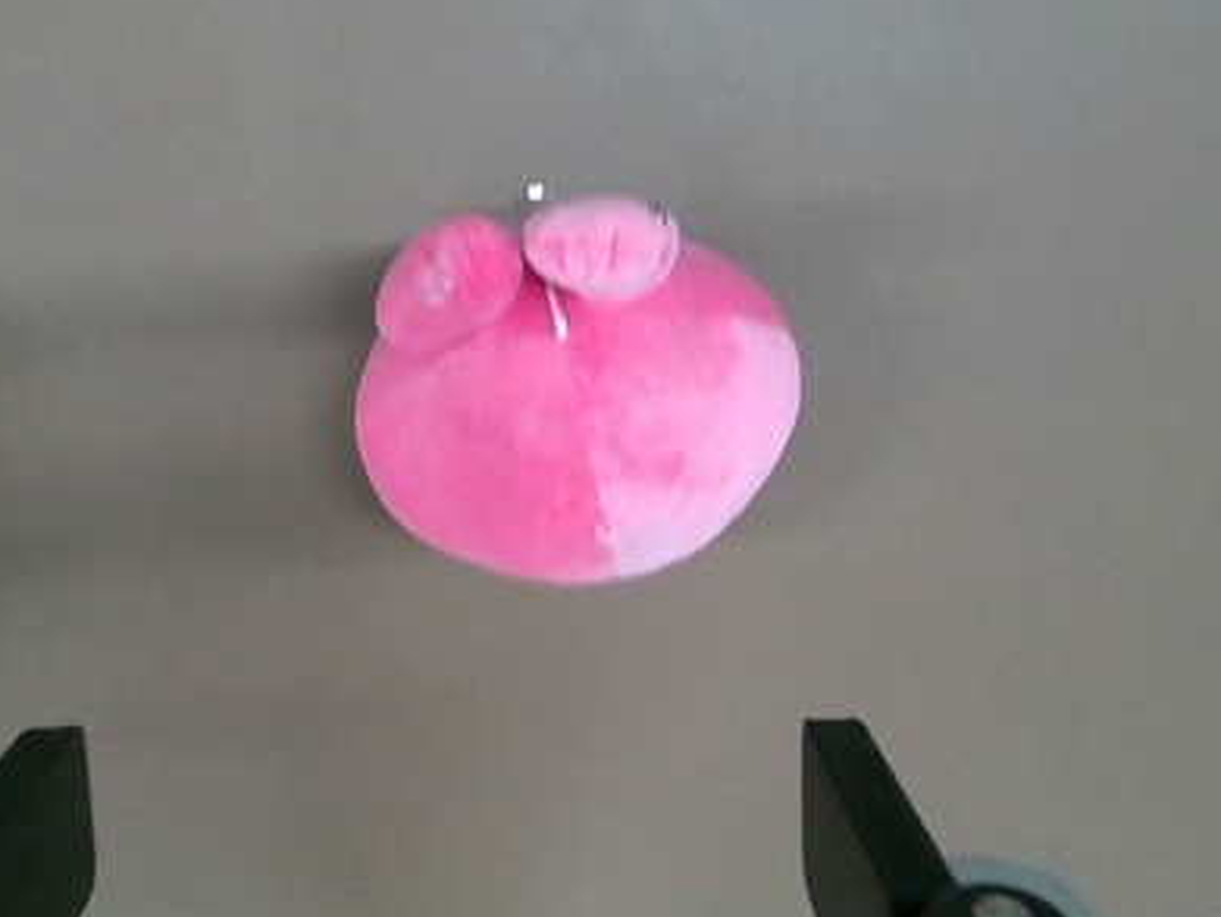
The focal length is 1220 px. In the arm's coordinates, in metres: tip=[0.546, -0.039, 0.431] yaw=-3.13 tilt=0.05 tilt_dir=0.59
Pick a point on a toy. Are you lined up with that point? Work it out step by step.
Toy: at (587, 395)
Going straight down, the gripper lands at: (524, 353)
Gap right in the image ≈ 0.024 m
Gap up in the image ≈ -0.015 m
Image right, in the arm's axes = (cos(yaw), sin(yaw)) = (cos(-3.13), sin(-3.13)) = (-1.000, -0.012)
Image up, in the arm's axes = (-sin(yaw), cos(yaw)) = (0.012, -1.000)
Move = gap right * image right + gap up * image up = 0.024 * (-1.000, -0.012) + (-0.015) * (0.012, -1.000) = (-0.024, 0.015) m
Target = tip + move = (0.546, -0.039) + (-0.024, 0.015) = (0.522, -0.024) m
Length of the move = sqrt((-0.024)^2 + 0.015^2) = 0.028 m
Lined up (within 0.02 m)? 0.028 >= 0.02, so no
